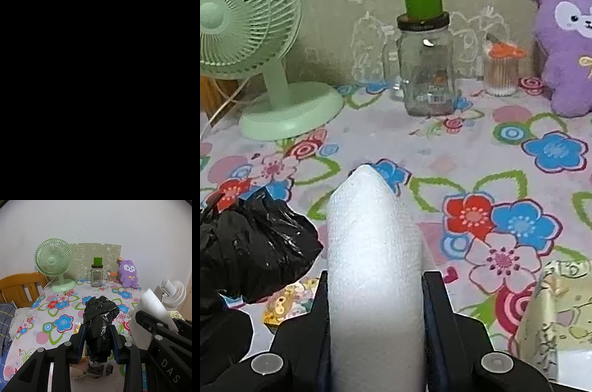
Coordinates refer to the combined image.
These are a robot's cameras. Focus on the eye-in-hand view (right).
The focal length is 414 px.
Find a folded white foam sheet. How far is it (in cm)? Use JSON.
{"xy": [376, 258], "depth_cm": 9.3}
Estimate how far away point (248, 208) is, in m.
0.15
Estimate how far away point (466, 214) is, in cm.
40.9
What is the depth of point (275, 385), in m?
0.07
